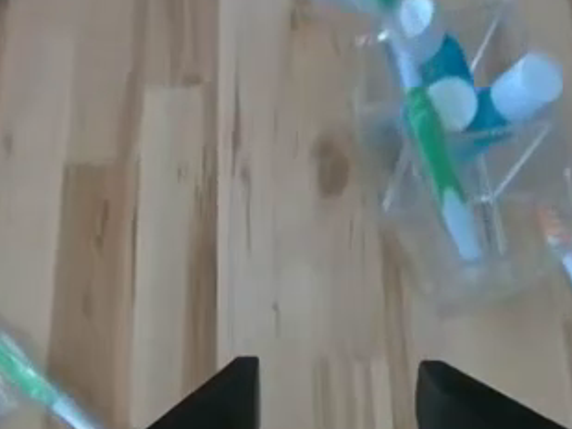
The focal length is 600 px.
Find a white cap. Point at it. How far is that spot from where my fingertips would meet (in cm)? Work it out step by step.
Where the fingertips would meet: pixel (341, 396), depth ≈ 11.0 cm
White cap: pixel (526, 89), depth ≈ 24.5 cm
Ahead = object depth - fingertip depth = 24.5 - 11.0 = 13.5 cm
Right of the fingertips ≈ 8.9 cm
Down from the fingertips ≈ -10.2 cm
Straight-line distance = sqrt(ahead^2 + right^2 + down^2) = sqrt(13.5^2 + 8.9^2 + (-10.2)^2) = 19.1 cm
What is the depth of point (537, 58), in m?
0.254
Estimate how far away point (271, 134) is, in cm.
34.8
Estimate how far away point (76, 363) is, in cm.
30.9
